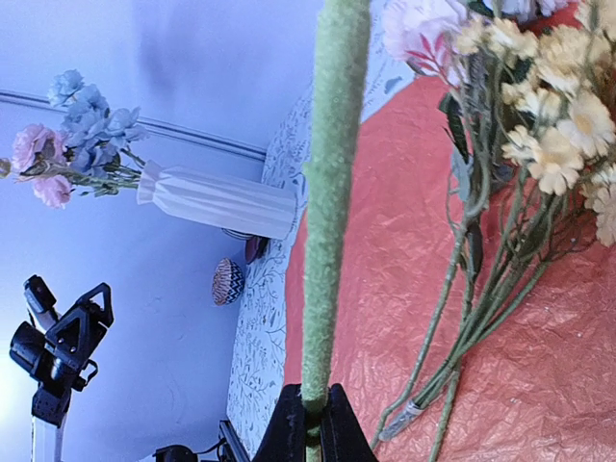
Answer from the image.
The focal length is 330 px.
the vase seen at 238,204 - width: 0.073 metres.
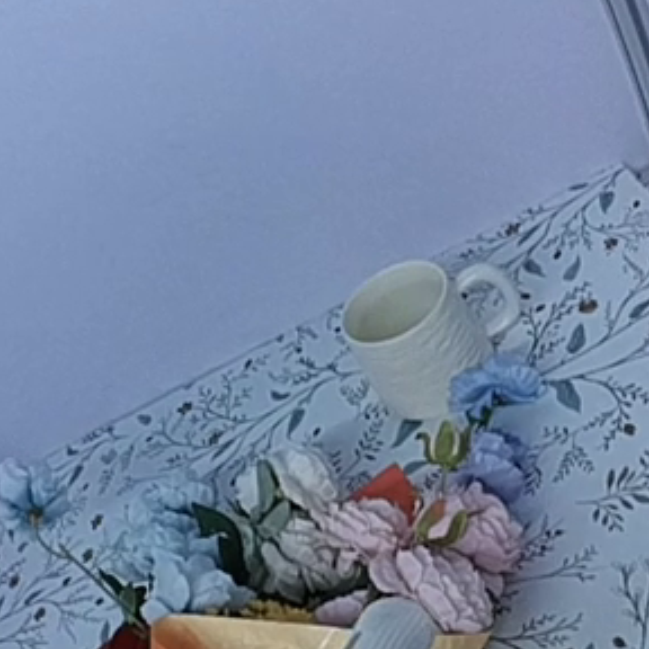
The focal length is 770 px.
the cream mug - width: 0.109 metres.
